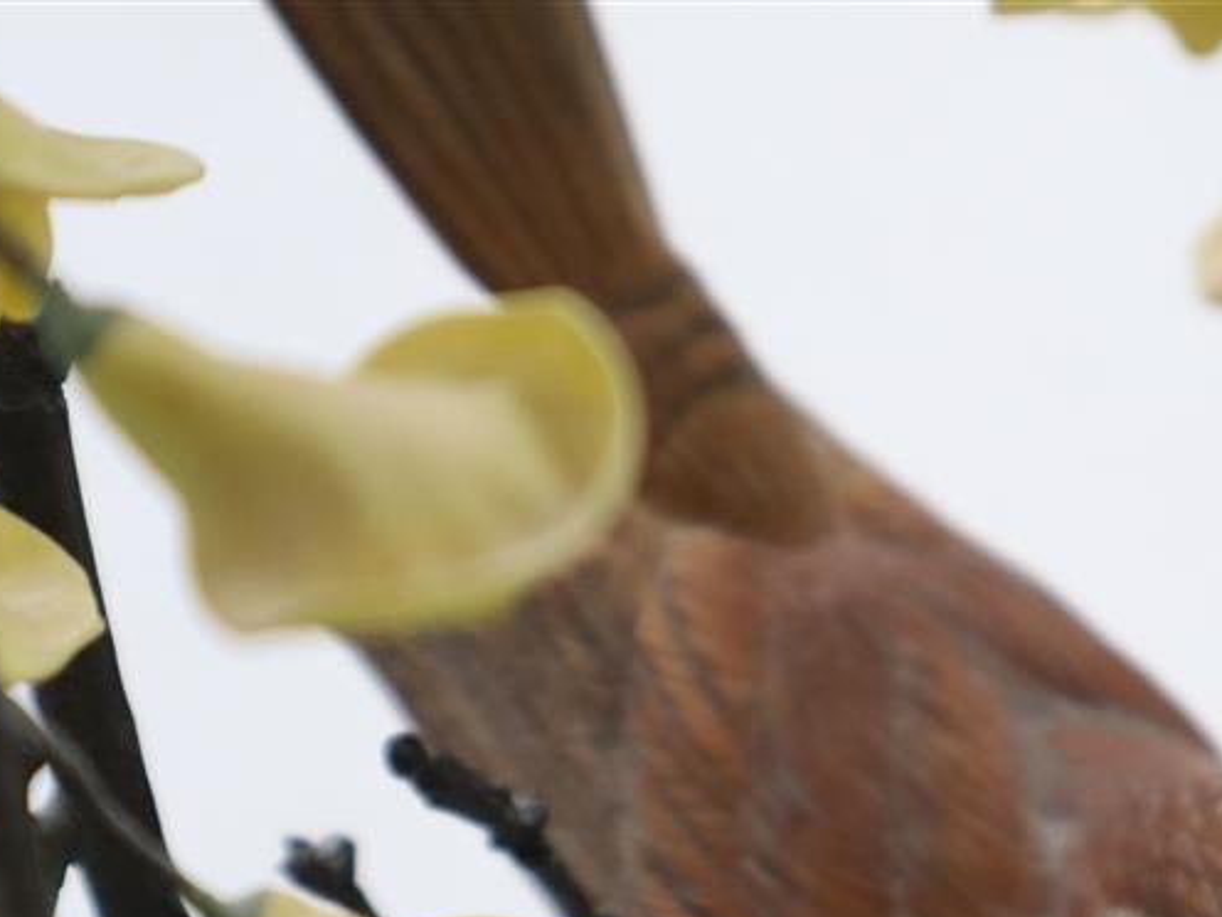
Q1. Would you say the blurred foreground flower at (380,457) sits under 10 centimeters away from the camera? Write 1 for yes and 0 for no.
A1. 0

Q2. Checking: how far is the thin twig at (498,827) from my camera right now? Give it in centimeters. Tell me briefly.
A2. About 34.7 centimeters.

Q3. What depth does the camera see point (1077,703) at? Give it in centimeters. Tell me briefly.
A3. It's 43.5 centimeters away.

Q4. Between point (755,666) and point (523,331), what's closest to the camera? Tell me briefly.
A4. Point (523,331) is closer.

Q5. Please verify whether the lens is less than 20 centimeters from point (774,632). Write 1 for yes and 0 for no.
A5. 0

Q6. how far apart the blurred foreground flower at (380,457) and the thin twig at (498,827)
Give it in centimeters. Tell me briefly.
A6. It comes to 12.2 centimeters.

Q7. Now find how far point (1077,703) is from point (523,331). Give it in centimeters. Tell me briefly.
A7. That's roughly 20.5 centimeters.

